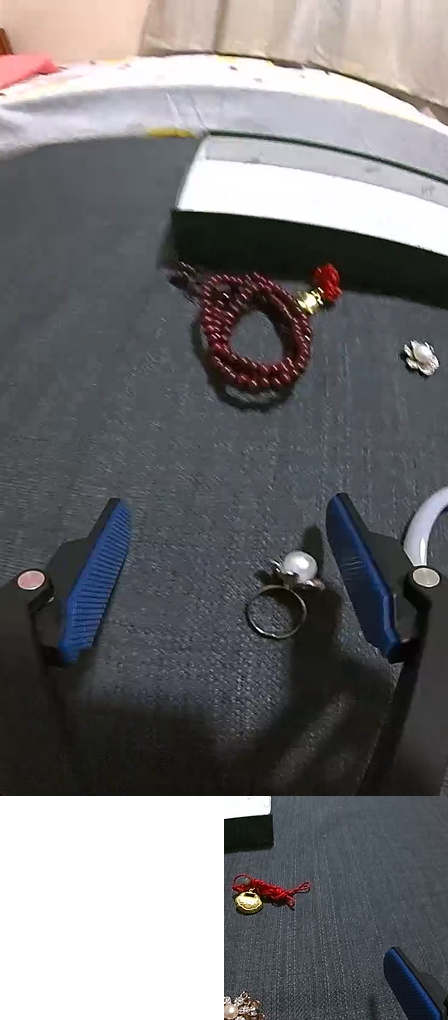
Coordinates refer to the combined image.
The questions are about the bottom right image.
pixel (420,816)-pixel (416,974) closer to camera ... Pixel (416,974).
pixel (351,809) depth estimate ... 32 cm.
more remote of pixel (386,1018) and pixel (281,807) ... Pixel (281,807).
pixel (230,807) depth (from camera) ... 29 cm.
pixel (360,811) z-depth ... 32 cm.
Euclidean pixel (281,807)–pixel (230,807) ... 8 cm.
